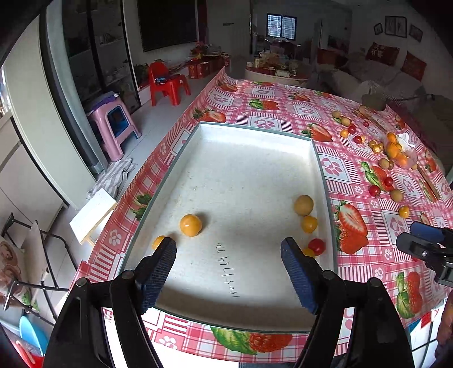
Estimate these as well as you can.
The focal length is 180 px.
Does a band rising from the image's bottom edge touch the red tomato @ (316, 244) before it touches the pink stool @ (110, 109)?
Yes.
If one sentence says the pink stool @ (110, 109) is not left of centre and another says the pink stool @ (110, 109) is not right of centre, which sentence is wrong, the second or the first?
The first.
Would a gripper moving from the orange fruit @ (189, 224) to the red tomato @ (316, 244) need to go leftward in the frame?
No.
Numbering them 1 and 2 from the right in this photo, which gets number 1, the red tomato @ (316, 244) or the orange fruit @ (189, 224)?
The red tomato.
